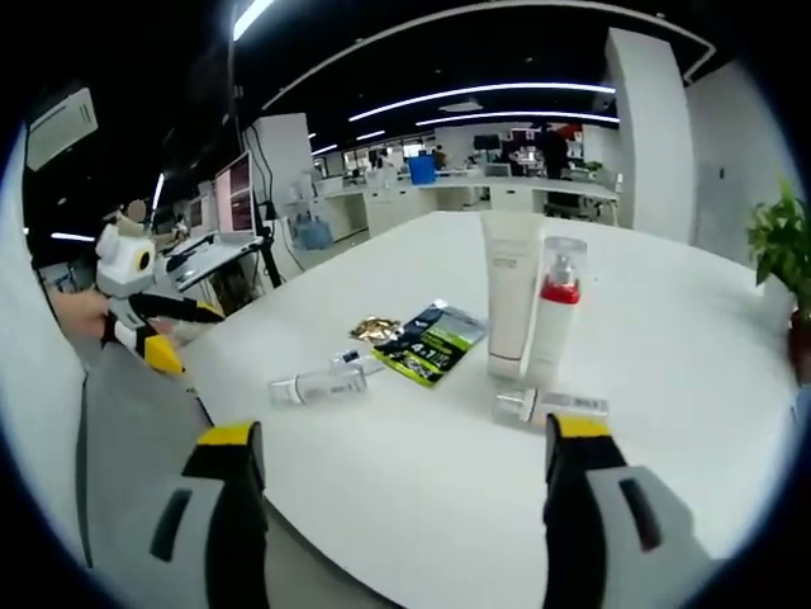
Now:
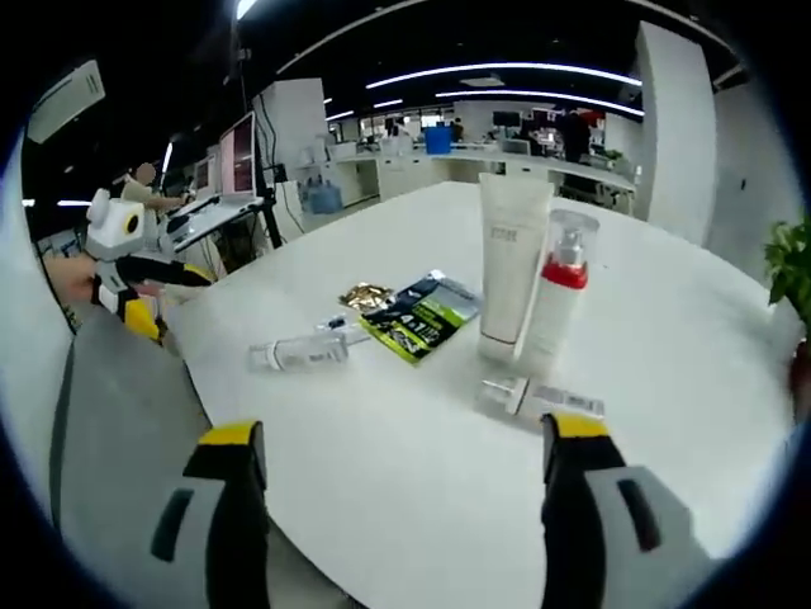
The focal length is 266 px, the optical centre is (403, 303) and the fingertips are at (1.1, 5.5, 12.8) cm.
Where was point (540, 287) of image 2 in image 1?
[539, 306]
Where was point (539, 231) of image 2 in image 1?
[535, 257]
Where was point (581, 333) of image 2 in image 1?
[580, 340]
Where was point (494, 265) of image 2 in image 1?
[498, 292]
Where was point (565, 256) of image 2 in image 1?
[560, 277]
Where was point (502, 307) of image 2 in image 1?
[507, 329]
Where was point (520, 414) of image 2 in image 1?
[533, 421]
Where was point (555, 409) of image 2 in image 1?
[560, 411]
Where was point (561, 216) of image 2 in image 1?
[554, 242]
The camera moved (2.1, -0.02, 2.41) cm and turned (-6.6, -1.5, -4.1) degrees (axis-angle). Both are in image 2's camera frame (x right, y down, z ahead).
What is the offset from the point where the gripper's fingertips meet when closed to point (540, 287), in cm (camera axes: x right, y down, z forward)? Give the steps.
Match in image 1: (539, 306)
Lens distortion: small
Corrected for the turn = (539, 306) rotated by (6.6, 1.5, 4.1) degrees = (549, 285)
Shift in x = 549 - 540 = 9 px, too small to triangulate
Depth by eye ≈ 18.8 cm
Right of the camera ≈ 10.7 cm
Down from the camera ≈ -1.2 cm
From the fingertips = (right, down, depth) - fingertips = (10.7, -1.2, 18.8) - (1.1, 5.5, 12.8) = (9.6, -6.7, 6.0) cm
Would the fingertips close on that exact spot? no
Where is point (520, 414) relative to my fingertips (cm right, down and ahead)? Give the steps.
Match in image 1: (533, 421)
Lens distortion: too large to triangulate
Depth by eye ≈ 20.5 cm
Right of the camera ≈ 10.5 cm
Down from the camera ≈ 9.9 cm
From the fingertips = (right, down, depth) - fingertips = (10.5, 9.9, 20.5) - (1.1, 5.5, 12.8) = (9.4, 4.4, 7.7) cm
Would the fingertips close on that exact spot? no
